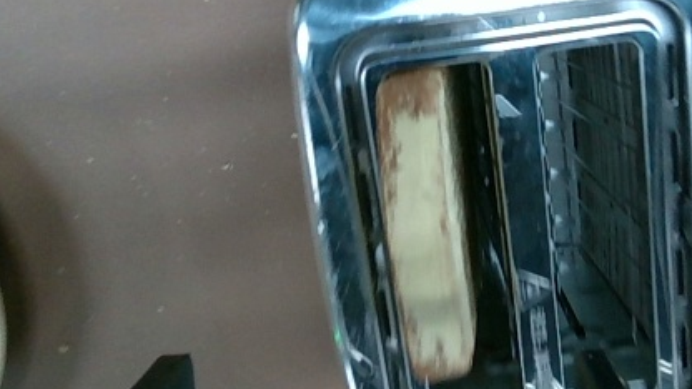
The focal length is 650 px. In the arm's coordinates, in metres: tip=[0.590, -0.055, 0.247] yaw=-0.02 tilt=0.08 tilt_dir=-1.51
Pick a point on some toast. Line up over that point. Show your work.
Toast: pixel (428, 220)
Where the gripper would land: (394, 260)
Offset right in the picture ≈ 0.013 m
Offset up in the picture ≈ 0.013 m
Picture right, in the arm's axes = (cos(yaw), sin(yaw)) = (cos(-0.02), sin(-0.02)) = (1.000, -0.020)
Picture up, in the arm's axes = (-sin(yaw), cos(yaw)) = (0.020, 1.000)
Move = offset right · picture right + offset up · picture up = 0.013 · (1.000, -0.020) + 0.013 · (0.020, 1.000) = (0.013, 0.013) m
New position = tip + move = (0.590, -0.055) + (0.013, 0.013) = (0.603, -0.042) m
Length of the move = √(0.013² + 0.013²) = 0.018 m
Lined up before moving (within 0.02 m)? 0.018 < 0.02, so yes
